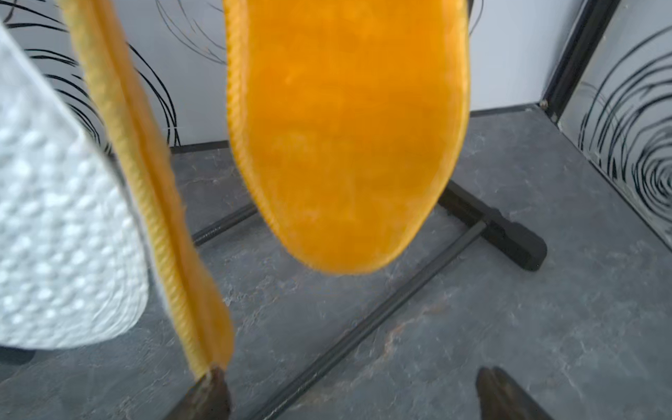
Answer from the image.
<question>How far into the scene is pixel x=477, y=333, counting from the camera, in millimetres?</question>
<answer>339 millimetres.</answer>
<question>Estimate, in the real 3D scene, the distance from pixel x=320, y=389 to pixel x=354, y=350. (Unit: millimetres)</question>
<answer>43 millimetres.</answer>
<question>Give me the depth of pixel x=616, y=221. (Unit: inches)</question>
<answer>16 inches.</answer>
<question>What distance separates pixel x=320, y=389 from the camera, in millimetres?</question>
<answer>315 millimetres.</answer>
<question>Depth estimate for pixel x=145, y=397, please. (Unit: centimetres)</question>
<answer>31 centimetres.</answer>
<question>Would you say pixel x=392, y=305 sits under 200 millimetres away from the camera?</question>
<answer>No.</answer>
